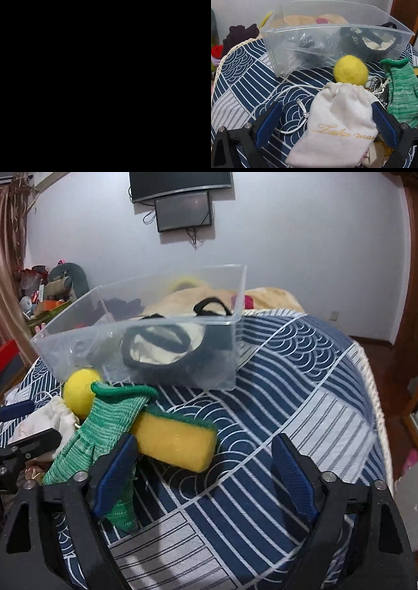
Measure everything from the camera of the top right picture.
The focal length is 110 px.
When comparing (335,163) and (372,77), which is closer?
(335,163)

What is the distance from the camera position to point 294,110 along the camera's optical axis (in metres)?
0.13

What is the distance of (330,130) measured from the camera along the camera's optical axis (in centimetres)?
8.8

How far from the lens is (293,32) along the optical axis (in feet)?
0.35

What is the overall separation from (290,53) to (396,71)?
0.14 meters

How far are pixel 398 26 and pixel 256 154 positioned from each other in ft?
0.95

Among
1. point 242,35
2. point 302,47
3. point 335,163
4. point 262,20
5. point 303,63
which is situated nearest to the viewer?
point 335,163

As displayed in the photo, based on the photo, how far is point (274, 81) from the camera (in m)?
0.15

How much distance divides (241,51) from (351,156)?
25.1cm

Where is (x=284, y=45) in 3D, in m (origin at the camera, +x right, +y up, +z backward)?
(-0.036, 0.044, -0.120)

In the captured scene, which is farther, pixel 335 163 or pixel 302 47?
pixel 302 47

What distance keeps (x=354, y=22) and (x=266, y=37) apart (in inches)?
9.93

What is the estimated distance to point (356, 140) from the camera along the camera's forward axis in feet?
0.26

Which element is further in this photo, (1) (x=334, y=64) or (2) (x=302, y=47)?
(1) (x=334, y=64)

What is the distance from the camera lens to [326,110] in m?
0.10

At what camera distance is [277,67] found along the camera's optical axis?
146mm

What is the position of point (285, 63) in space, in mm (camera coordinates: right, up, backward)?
(-41, 27, -145)

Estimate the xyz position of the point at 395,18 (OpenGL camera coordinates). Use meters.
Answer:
(1.522, 1.218, -1.369)

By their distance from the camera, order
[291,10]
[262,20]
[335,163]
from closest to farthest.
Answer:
1. [335,163]
2. [291,10]
3. [262,20]

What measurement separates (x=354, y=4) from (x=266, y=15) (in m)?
1.35

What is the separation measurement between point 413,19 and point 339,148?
7.021 ft

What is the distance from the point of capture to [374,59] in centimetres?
17.2

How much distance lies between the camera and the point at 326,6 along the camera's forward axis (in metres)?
0.21
